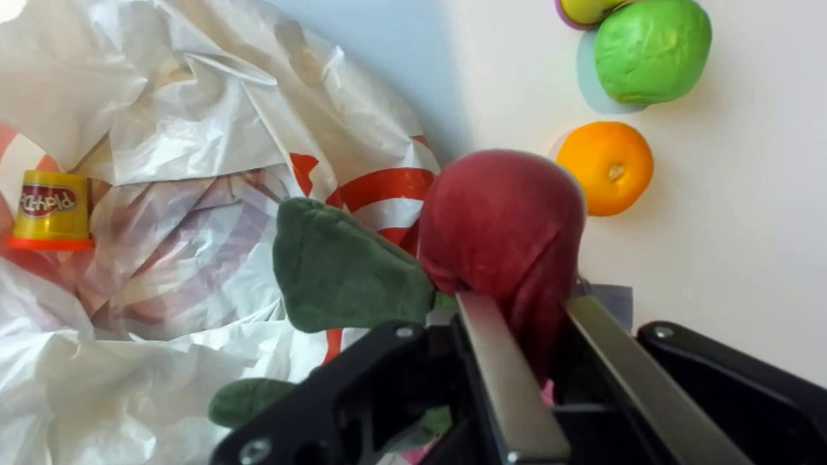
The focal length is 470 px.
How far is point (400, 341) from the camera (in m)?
0.112
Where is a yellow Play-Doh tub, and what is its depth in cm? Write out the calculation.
Pixel: (51, 209)
Edges: (50, 251), (58, 172)
Size in the image = √((58 - 50)² + (251 - 172)²) = 79 px
Actual size ≈ 5.8 cm
Distance from the camera = focal length · actual size / size in the image = 470 · 5.8 / 79 = 34.5 cm
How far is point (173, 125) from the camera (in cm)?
34.8
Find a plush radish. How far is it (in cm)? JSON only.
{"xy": [504, 220], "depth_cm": 12.7}
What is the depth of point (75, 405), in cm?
28.3
